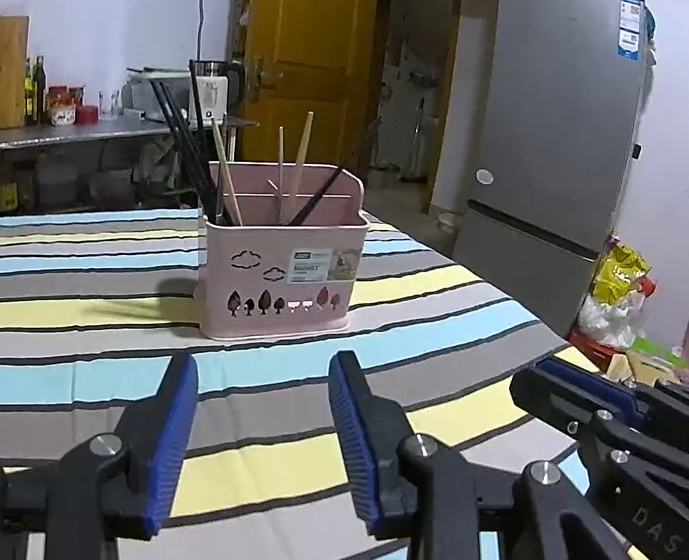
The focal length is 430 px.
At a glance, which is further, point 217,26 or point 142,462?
point 217,26

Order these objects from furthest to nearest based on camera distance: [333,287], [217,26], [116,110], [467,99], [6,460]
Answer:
[467,99]
[217,26]
[116,110]
[333,287]
[6,460]

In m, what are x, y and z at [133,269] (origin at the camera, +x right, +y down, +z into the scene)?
(-0.232, -0.010, 0.433)

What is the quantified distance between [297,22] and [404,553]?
1904 millimetres

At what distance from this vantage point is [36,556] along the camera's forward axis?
0.479ft

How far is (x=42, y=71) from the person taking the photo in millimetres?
1137

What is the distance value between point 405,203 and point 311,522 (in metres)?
3.415

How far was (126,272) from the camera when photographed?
0.425 metres

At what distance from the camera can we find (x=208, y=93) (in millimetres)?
1345

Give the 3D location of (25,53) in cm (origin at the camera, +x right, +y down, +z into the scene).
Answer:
(-109.5, -80.8, 104.0)

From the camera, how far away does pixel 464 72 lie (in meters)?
2.834

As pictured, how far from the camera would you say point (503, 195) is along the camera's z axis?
127.6 centimetres

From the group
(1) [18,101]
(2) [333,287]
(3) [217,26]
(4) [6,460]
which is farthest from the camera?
(3) [217,26]

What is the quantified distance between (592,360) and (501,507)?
4.927ft

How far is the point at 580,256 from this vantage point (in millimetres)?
1150

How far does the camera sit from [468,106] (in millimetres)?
2902

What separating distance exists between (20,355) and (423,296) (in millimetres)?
425

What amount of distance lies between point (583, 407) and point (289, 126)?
6.141 feet

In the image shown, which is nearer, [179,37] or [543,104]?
[543,104]

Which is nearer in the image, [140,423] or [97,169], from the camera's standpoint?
[140,423]

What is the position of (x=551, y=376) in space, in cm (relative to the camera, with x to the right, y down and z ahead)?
(9.0, 4.1, 16.5)

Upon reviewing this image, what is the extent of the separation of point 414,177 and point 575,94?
315.2 centimetres

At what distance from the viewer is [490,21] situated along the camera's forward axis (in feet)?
8.335
